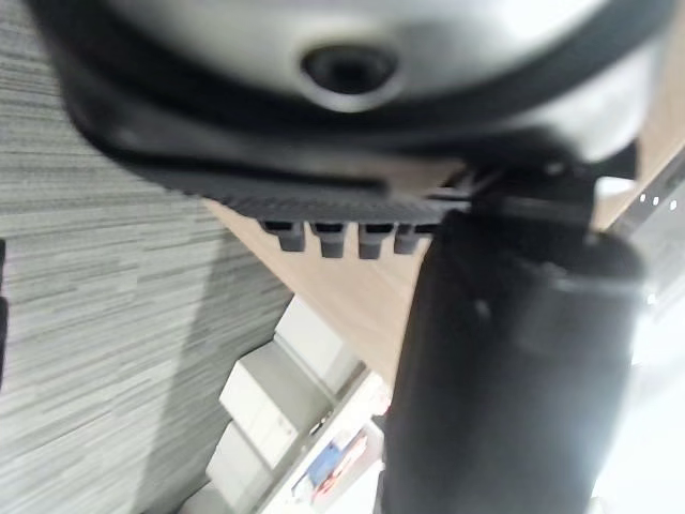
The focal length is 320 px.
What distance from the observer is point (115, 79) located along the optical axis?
0.146ft

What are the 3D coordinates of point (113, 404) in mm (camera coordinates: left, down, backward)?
(951, 500, -1254)

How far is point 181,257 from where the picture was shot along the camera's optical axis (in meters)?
1.001

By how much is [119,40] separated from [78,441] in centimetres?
172.0

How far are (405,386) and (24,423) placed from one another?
4.576 feet

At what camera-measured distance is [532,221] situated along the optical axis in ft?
0.160

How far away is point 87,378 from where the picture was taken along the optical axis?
3.385 feet

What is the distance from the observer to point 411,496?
2.34 inches

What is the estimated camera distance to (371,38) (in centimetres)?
3.9

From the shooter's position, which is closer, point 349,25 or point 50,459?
point 349,25

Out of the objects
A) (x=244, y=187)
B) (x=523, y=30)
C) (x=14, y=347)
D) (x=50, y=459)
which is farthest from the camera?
(x=50, y=459)

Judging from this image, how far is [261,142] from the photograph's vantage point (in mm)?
50

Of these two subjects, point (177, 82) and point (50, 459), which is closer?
point (177, 82)

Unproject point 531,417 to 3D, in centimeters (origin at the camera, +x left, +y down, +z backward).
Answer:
(-2.7, 2.2, -4.9)

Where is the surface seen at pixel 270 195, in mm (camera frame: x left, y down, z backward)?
(18, -17, -67)

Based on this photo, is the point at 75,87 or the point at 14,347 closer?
the point at 75,87

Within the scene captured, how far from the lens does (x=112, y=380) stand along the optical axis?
45.05 inches

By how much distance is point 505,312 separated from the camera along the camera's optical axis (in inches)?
1.83

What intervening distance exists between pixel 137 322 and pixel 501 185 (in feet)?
4.091

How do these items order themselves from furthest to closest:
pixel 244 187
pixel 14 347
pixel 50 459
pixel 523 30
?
pixel 50 459, pixel 14 347, pixel 244 187, pixel 523 30

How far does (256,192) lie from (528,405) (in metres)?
0.061

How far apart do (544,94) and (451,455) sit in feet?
0.180

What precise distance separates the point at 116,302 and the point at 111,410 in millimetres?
645
